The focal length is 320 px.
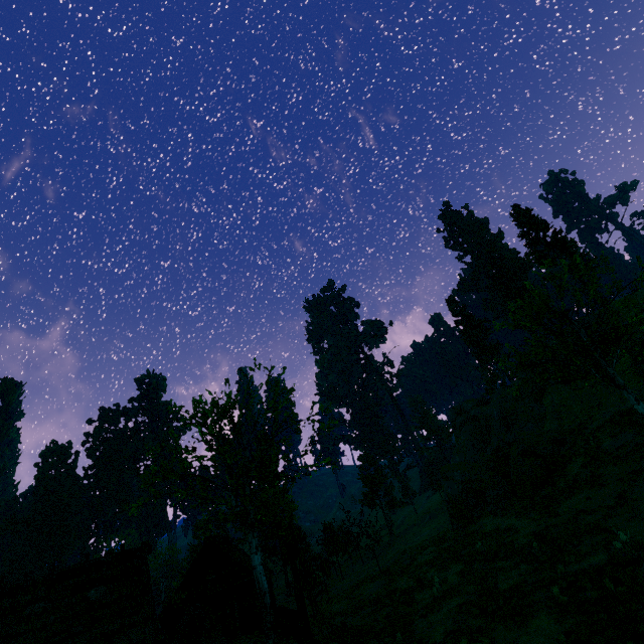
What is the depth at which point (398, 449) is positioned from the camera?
71312 mm

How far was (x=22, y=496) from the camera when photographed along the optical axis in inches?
3137

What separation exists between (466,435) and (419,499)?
118ft

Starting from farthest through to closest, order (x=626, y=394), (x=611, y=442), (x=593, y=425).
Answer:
(x=593, y=425)
(x=611, y=442)
(x=626, y=394)

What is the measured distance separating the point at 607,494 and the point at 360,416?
214ft

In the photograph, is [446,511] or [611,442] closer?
[611,442]

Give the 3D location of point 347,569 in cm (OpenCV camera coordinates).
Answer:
(421, 4049, 5278)

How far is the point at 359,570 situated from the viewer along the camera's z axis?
3947 cm

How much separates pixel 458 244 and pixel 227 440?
6489cm

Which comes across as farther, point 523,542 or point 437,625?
point 523,542

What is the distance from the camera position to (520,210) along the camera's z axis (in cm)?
4103

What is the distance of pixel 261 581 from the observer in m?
19.2

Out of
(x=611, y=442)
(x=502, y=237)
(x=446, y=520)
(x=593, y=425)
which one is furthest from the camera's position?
(x=502, y=237)

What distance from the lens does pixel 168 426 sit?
78.4 meters

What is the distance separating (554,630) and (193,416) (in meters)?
20.6

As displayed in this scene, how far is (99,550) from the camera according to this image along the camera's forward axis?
2682 inches

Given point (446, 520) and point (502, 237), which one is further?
point (502, 237)

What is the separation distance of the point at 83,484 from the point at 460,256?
9305 centimetres

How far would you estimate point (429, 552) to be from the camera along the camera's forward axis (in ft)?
83.6

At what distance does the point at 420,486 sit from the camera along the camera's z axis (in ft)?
239

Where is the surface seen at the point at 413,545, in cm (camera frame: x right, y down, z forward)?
(885, 2175, 3128)

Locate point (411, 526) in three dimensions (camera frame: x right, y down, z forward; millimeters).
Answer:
(11944, 27465, 43188)

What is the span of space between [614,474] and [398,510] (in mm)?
65198
